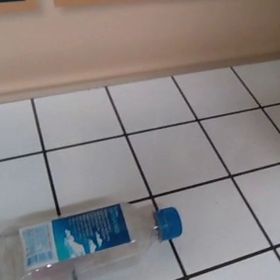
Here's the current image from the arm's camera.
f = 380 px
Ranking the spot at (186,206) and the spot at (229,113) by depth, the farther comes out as the spot at (229,113).
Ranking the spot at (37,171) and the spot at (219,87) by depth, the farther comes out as the spot at (219,87).
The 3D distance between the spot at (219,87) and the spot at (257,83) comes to 6 cm.
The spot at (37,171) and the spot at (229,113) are 26 cm apart.
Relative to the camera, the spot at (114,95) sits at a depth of 54 cm.
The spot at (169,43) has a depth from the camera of 59 cm.
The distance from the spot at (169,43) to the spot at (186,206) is 28 cm.
